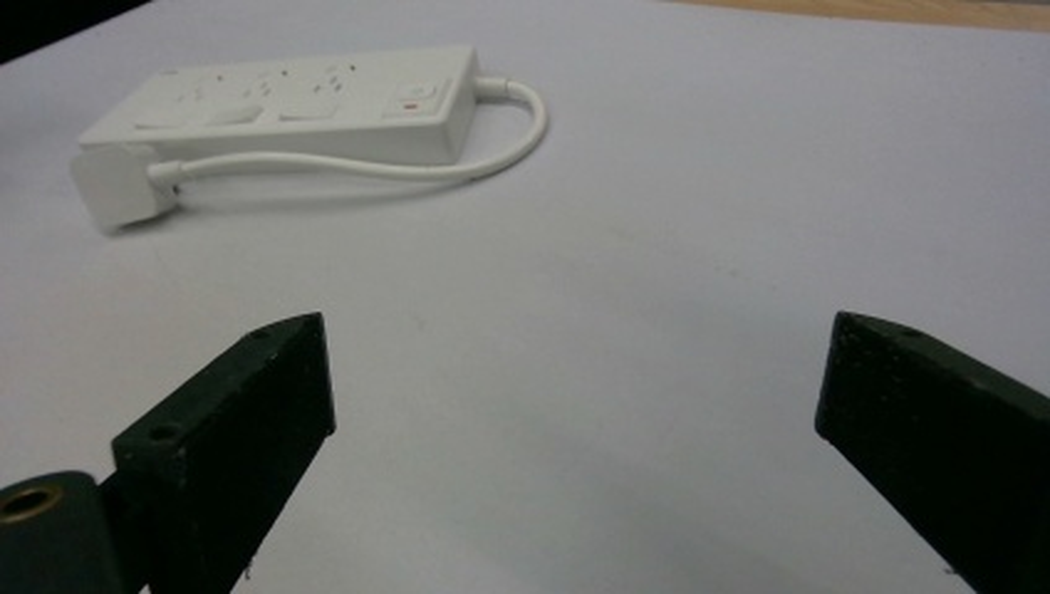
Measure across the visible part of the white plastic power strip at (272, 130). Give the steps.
Physical size ≈ 22.8 cm
Edges: (75, 158), (536, 93)
Apparent size = √((536 − 75)² + (158 − 93)²) = 466 px
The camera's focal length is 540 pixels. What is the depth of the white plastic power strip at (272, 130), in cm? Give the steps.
Depth = focal length × physical size / apparent size = 540 × 22.8 / 466 = 26.4 cm
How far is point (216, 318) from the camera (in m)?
0.220
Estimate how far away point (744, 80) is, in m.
0.295
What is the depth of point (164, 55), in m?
0.435
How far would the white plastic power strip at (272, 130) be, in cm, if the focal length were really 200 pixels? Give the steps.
Depth = focal length × physical size / apparent size = 200 × 22.8 / 466 = 9.8 cm
